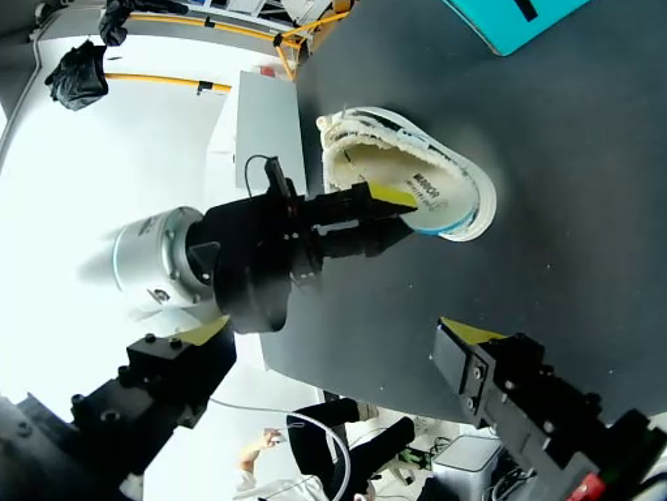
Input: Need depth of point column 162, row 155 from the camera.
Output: 1.443 metres
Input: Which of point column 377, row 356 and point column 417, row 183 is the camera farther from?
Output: point column 377, row 356
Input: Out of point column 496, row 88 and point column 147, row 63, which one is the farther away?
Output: point column 147, row 63
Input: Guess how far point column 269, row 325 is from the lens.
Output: 0.177 metres
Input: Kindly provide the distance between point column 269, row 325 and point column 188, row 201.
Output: 1.636 metres
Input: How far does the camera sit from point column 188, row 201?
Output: 1.523 metres
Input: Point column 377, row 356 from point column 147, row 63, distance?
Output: 2.494 metres
